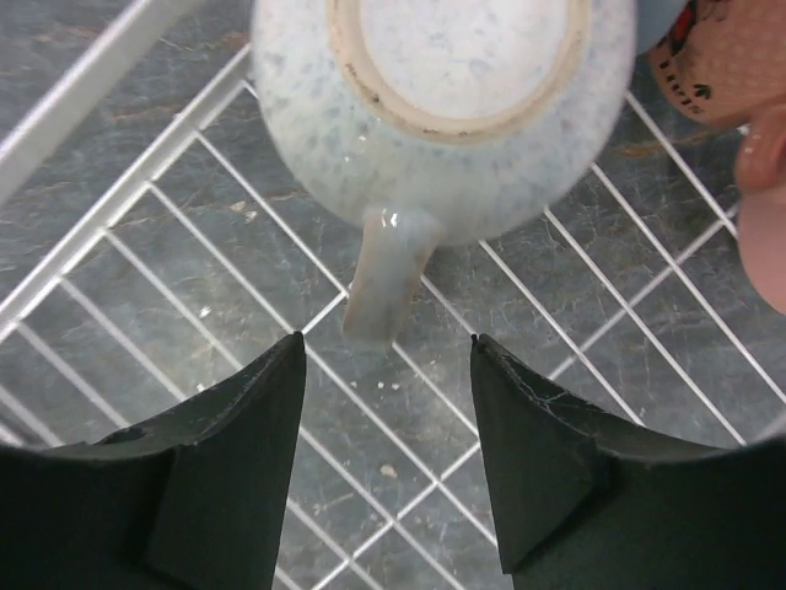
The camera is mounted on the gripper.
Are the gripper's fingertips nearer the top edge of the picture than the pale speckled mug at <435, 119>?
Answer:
no
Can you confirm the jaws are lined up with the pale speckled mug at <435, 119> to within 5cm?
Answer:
no
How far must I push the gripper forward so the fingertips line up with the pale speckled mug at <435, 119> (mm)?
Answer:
approx. 7mm
